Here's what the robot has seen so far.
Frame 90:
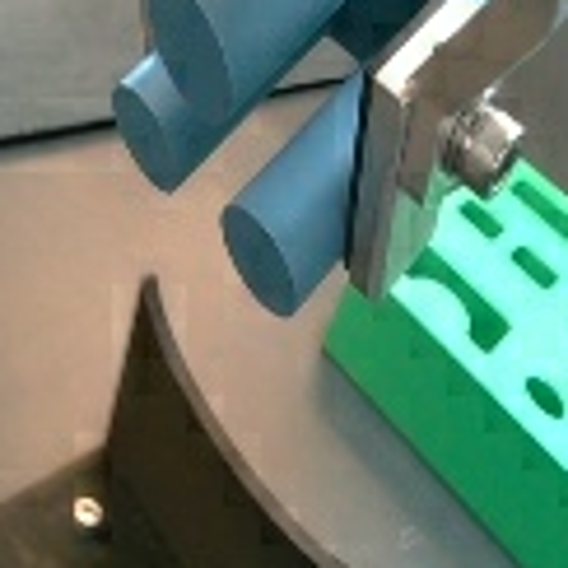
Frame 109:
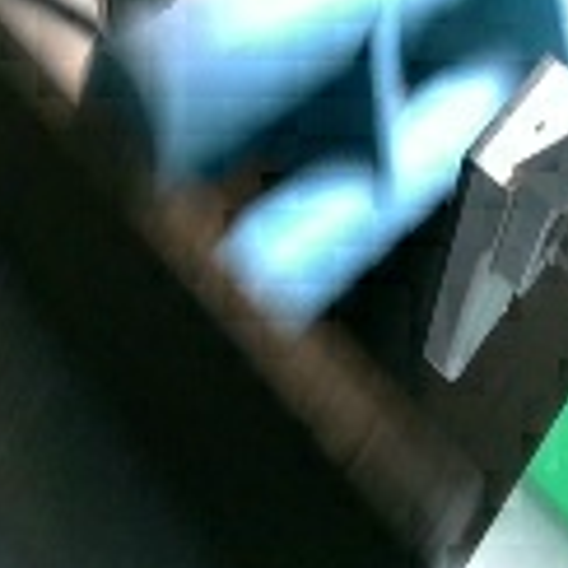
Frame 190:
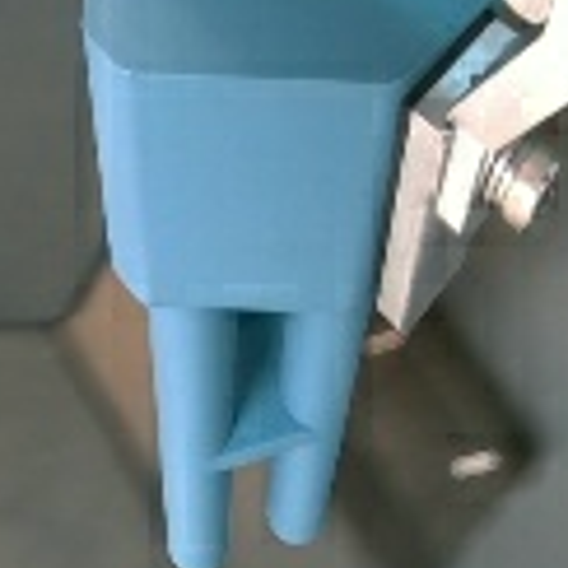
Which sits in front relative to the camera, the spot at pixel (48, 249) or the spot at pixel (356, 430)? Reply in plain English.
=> Should be the spot at pixel (356, 430).
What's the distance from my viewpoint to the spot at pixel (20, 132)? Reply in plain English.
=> Close to 50.8cm.
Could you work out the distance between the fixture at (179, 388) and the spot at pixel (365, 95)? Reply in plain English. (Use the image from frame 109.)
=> They're about 5.8cm apart.
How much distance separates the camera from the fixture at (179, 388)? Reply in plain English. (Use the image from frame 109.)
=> The fixture at (179, 388) sits about 10.6cm away.
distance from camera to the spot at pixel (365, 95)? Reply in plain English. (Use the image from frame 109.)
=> The camera is 13.7cm from the spot at pixel (365, 95).
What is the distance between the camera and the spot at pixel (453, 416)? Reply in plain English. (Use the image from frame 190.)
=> Roughly 43.8cm.
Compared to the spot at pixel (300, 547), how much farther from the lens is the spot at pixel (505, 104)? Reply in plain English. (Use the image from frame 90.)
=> It's 38.0cm farther away.
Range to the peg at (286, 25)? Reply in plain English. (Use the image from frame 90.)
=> Approximately 12.4cm.
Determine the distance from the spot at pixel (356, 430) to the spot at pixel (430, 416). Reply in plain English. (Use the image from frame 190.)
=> Straight line: 4.8cm.
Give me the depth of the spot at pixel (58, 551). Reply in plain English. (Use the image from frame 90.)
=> 26.4cm.
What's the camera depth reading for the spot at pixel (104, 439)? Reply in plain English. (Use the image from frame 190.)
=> Somewhere near 54.8cm.
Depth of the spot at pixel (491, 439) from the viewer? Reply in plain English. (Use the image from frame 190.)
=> The camera is 42.9cm from the spot at pixel (491, 439).
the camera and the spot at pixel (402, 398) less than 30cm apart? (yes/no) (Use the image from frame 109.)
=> Yes
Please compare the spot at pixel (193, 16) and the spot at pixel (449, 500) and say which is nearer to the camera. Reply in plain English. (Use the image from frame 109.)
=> It looks like the spot at pixel (449, 500) is nearer.
